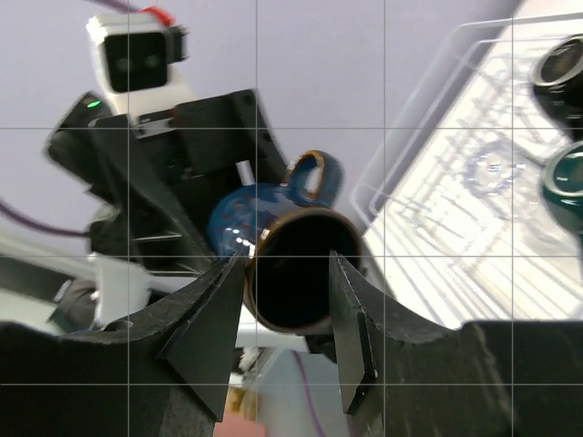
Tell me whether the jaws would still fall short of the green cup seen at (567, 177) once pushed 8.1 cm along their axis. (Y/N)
Y
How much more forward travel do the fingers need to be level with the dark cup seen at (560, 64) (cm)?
approx. 22.6 cm
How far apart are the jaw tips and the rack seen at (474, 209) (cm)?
approx. 44.7 cm
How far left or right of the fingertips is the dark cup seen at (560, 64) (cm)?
right 23.6 cm
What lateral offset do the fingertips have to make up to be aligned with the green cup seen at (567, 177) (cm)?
right 20.6 cm
